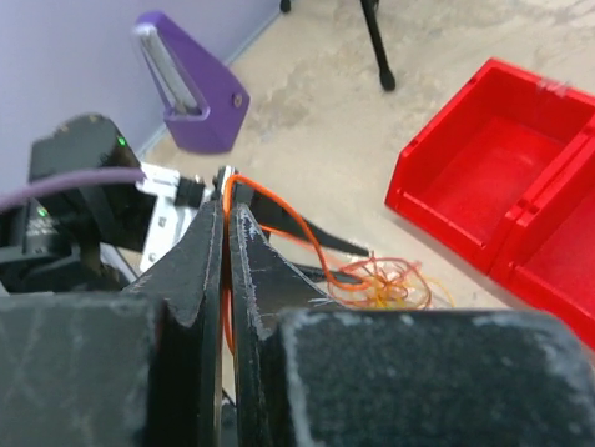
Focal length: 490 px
[request] Assuming x increases rightward, does the red plastic tray located at (509, 131) have a larger x-coordinate than the image's centre pixel?
a. no b. yes
[reply] b
[request] To move the red plastic tray located at (509, 131) farther from the middle of the picture, which way would it have to go, right or left?
a. left b. right
[reply] b
